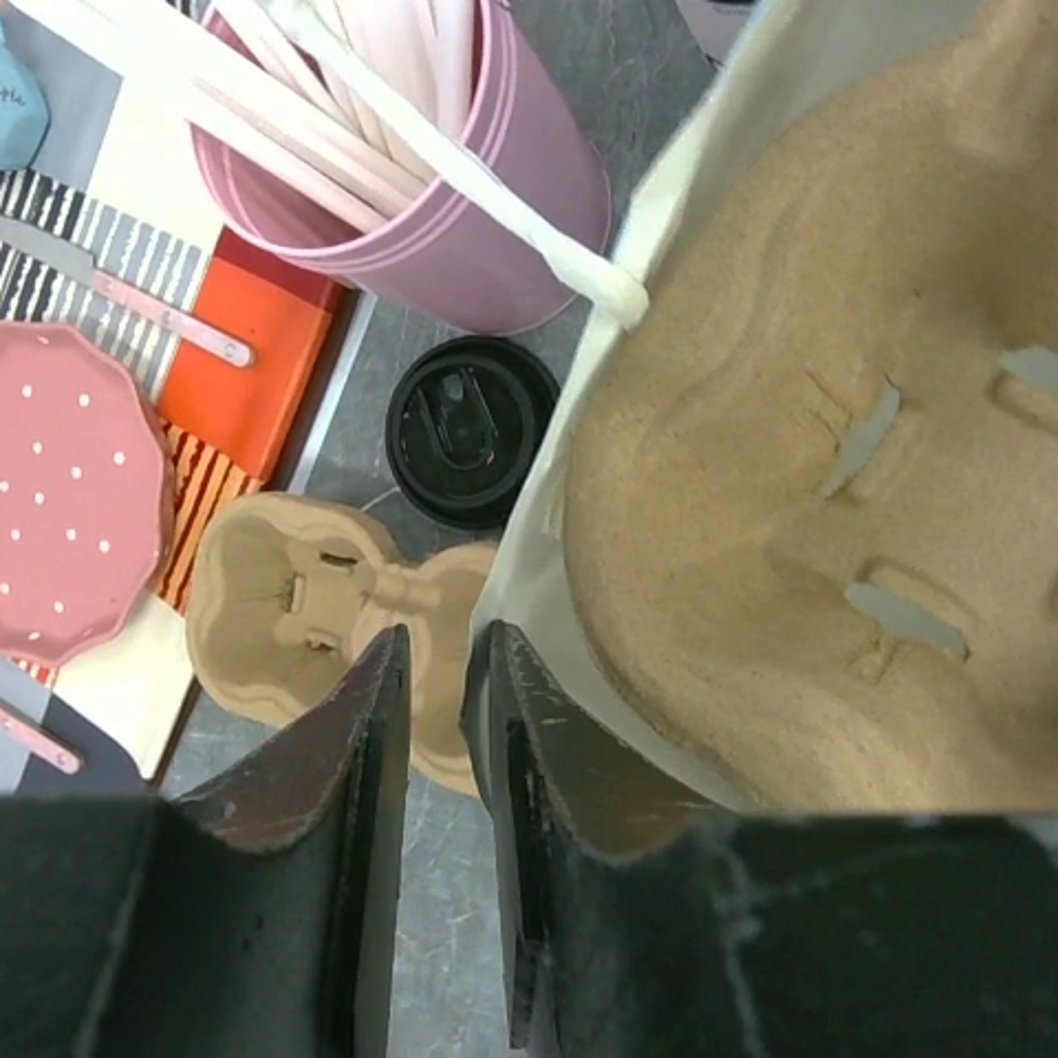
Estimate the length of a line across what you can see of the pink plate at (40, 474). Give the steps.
True size ~ 19.1 cm
Edges: (39, 325), (39, 662)
Apparent size = 662 - 325 = 337 px
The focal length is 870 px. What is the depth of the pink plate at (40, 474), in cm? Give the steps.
Distance from the camera = focal length * true size / apparent size = 870 * 19.1 / 337 = 49.3 cm
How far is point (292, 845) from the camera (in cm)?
6.7
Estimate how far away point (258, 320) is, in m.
0.45
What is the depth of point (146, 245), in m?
0.47
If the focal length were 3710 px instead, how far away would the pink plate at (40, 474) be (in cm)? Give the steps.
Distance from the camera = focal length * true size / apparent size = 3710 * 19.1 / 337 = 210.3 cm
